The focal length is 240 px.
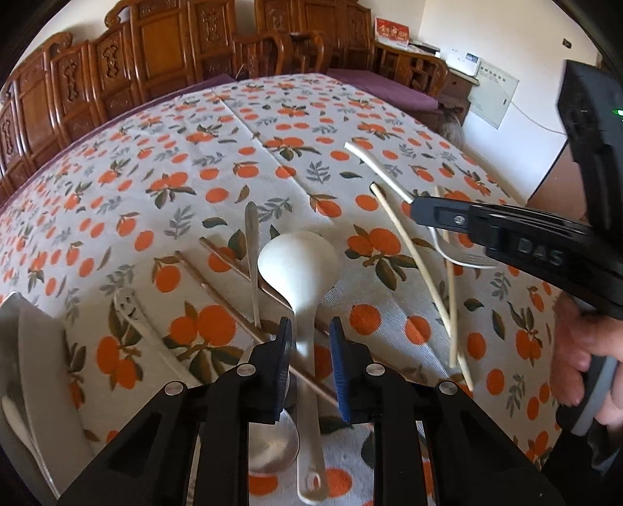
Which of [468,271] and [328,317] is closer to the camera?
[328,317]

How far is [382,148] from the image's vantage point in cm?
26.7

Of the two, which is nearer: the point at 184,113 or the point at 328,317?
the point at 328,317

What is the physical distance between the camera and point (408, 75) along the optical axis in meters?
0.881

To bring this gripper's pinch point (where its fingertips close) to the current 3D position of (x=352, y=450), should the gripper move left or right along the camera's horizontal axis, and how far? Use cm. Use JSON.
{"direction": "right", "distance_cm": 2.3}

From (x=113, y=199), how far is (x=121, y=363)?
18.3cm

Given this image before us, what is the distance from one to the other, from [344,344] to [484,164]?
5.885 ft

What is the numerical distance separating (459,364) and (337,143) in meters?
0.259

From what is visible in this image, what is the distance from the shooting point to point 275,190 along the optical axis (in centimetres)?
20.4

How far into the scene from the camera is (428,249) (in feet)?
0.599

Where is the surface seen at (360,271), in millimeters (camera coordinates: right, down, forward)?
(35, 5, 166)

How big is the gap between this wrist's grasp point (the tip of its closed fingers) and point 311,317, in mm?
6

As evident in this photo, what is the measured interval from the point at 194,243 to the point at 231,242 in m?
0.030

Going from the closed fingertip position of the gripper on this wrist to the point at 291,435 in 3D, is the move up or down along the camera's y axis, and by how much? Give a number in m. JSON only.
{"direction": "down", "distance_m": 0.052}

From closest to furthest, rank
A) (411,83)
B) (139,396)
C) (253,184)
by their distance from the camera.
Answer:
(139,396)
(253,184)
(411,83)

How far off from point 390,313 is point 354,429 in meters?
0.077

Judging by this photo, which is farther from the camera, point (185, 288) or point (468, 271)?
point (468, 271)

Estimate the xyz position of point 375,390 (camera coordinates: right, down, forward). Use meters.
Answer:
(0.021, 0.041, 0.068)

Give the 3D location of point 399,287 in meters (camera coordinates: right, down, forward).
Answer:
(0.062, 0.016, 0.161)

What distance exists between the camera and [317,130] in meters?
0.277

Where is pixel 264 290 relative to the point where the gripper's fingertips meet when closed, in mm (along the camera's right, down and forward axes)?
(-29, -18, 21)

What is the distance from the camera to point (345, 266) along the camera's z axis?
0.547 ft

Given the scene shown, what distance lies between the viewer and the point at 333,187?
21.2 centimetres

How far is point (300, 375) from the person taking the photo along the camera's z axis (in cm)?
12.2

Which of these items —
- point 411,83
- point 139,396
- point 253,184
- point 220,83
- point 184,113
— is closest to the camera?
point 139,396

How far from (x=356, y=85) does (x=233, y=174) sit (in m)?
0.799

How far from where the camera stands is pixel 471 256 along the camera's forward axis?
18.1cm
